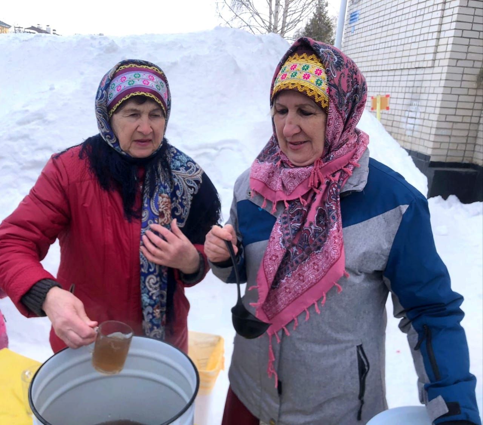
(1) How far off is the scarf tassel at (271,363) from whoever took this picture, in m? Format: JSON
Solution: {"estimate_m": 1.099}
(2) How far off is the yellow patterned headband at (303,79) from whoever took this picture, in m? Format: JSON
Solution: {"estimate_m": 1.057}
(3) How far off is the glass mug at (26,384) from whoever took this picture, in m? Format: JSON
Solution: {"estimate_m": 1.168}
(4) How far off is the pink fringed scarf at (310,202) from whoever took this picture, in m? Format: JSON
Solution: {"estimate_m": 1.091}
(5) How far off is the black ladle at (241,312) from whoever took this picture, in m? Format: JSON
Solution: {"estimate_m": 1.042}
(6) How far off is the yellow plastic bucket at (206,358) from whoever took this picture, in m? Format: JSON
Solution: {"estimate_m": 1.553}
